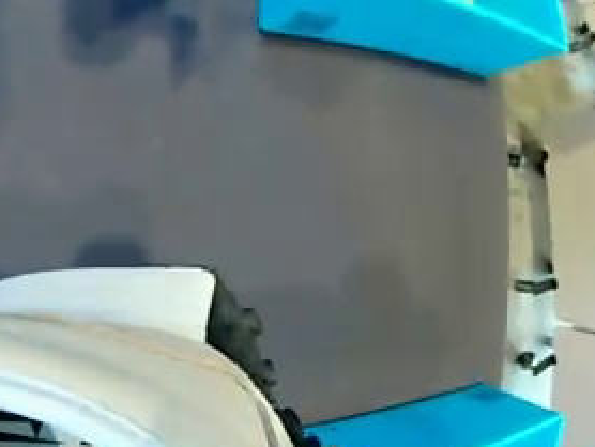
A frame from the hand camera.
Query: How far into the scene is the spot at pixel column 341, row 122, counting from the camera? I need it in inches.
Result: 18.0 inches
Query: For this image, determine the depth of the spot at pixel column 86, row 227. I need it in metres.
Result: 0.362 metres
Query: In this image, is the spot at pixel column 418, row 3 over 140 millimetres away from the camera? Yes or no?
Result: yes
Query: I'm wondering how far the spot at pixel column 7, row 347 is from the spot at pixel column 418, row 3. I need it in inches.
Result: 15.2 inches
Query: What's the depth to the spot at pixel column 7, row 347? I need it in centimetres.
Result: 7.3 centimetres
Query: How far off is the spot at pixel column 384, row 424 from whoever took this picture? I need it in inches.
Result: 17.1 inches
